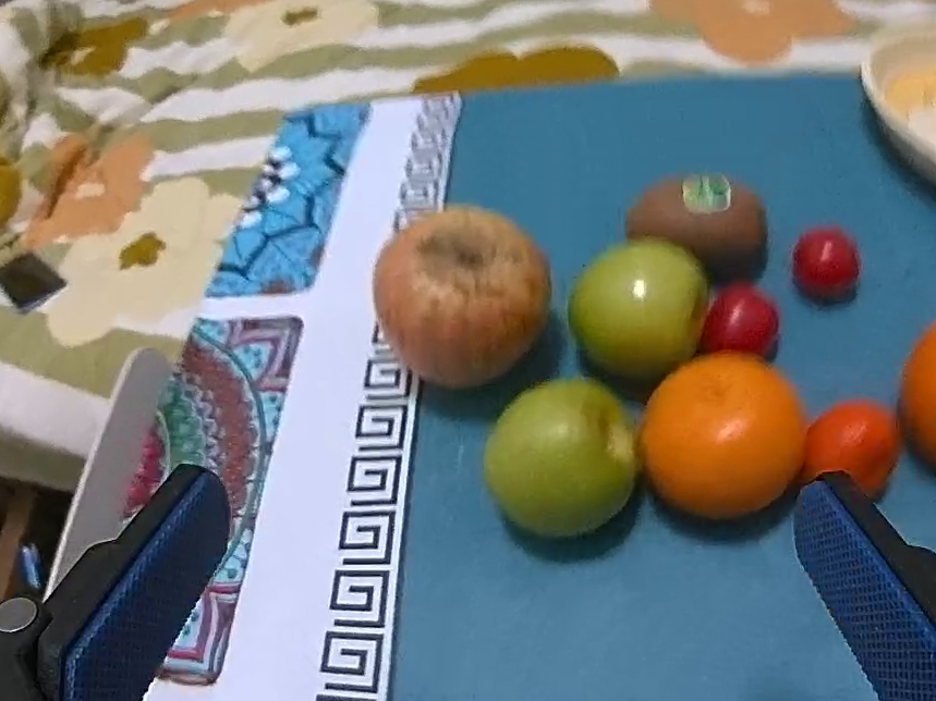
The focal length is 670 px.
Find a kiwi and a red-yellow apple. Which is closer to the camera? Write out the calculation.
Kiwi: at (696, 223), depth ≈ 28.1 cm
Red-yellow apple: at (460, 294), depth ≈ 23.8 cm
Comparison: 23.8 < 28.1
Closer to the camera: red-yellow apple
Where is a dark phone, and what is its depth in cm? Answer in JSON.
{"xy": [29, 279], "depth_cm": 67.7}
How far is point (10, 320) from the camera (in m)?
0.61
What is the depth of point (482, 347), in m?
0.24
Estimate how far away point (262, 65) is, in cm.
93.3
